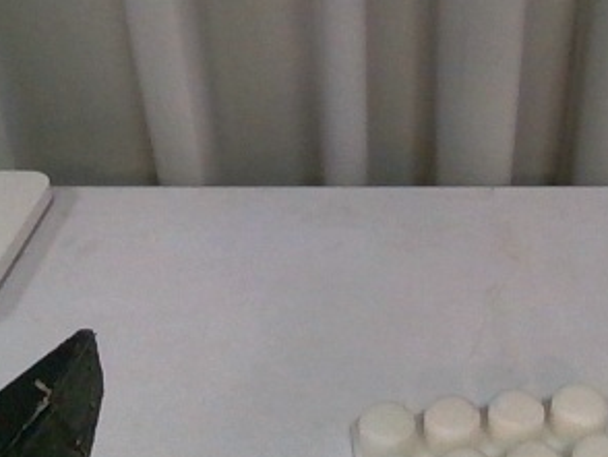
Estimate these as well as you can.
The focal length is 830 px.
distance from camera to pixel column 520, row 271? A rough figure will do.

20 in

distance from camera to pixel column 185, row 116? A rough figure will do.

24 in

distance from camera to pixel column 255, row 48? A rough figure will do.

24 in

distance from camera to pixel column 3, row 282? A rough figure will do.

21 in

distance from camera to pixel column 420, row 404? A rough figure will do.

17 in

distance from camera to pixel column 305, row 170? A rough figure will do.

26 in

